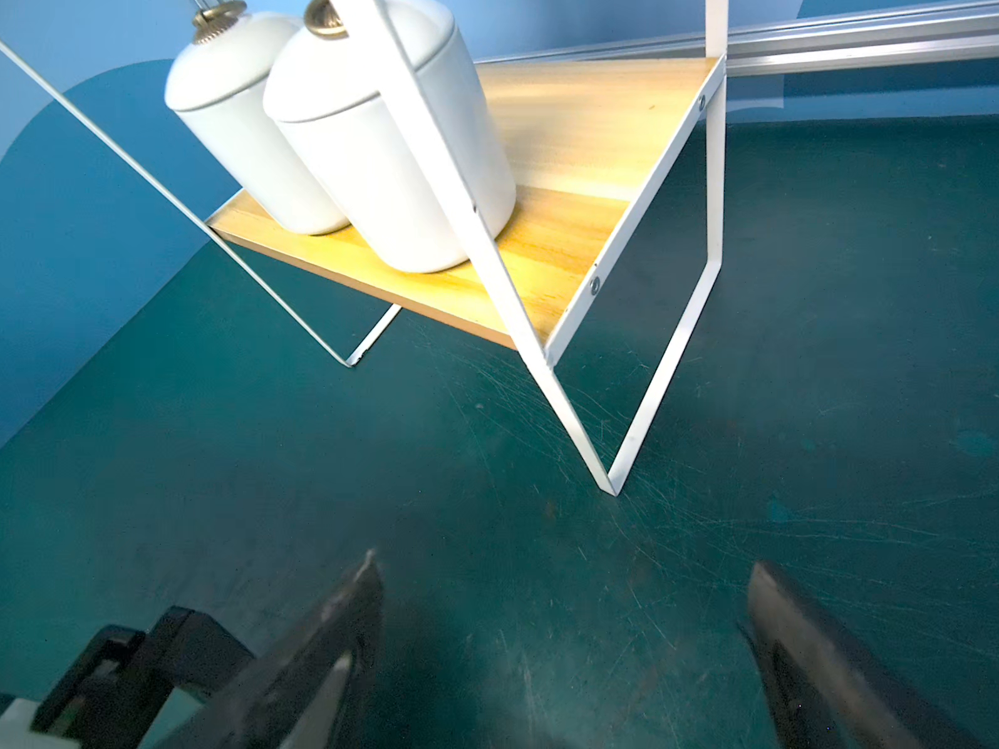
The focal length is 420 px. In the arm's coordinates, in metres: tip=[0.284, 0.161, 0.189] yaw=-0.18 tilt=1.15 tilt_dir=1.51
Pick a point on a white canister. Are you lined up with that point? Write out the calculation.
White canister: pixel (324, 103)
Where the gripper would land, going straight down: (636, 668)
Offset right in the picture ≈ -0.065 m
Offset up in the picture ≈ 0.129 m
Picture right, in the arm's axes = (cos(yaw), sin(yaw)) = (cos(-0.18), sin(-0.18)) = (0.984, -0.179)
Picture up, in the arm's axes = (-sin(yaw), cos(yaw)) = (0.179, 0.984)
Move = offset right × picture right + offset up × picture up = -0.065 × (0.984, -0.179) + 0.129 × (0.179, 0.984) = (-0.041, 0.139) m
New position = tip + move = (0.284, 0.161) + (-0.041, 0.139) = (0.243, 0.300) m
Distance to move = √((-0.041)² + 0.139²) = 0.145 m
Lined up (within 0.02 m)? 0.145 ≥ 0.02, so no
